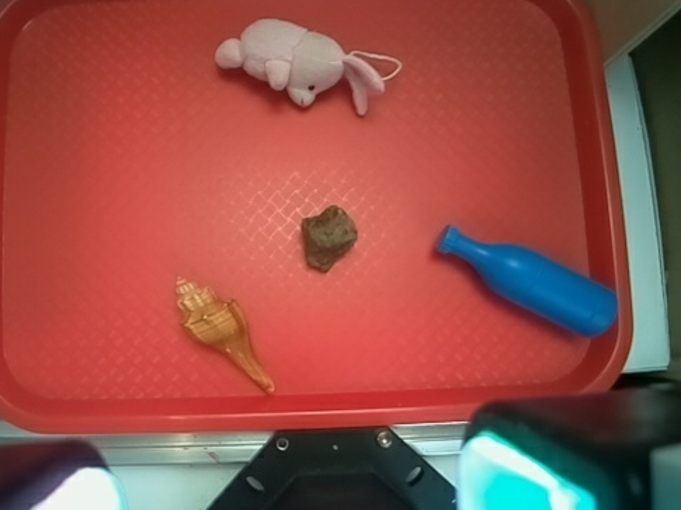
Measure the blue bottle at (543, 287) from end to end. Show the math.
Physical size ≈ 12.0 cm
Edge pixels: (443, 236), (613, 322)
Size in the image = √((613 - 443)² + (322 - 236)²) = 191 px
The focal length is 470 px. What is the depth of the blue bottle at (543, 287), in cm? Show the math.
Distance from the camera = focal length · physical size / size in the image = 470 · 12.0 / 191 = 29.5 cm
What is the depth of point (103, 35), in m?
0.293
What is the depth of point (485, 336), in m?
0.296
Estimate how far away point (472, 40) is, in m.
0.302
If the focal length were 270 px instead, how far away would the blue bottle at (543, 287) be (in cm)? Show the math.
Distance from the camera = focal length · physical size / size in the image = 270 · 12.0 / 191 = 17.0 cm
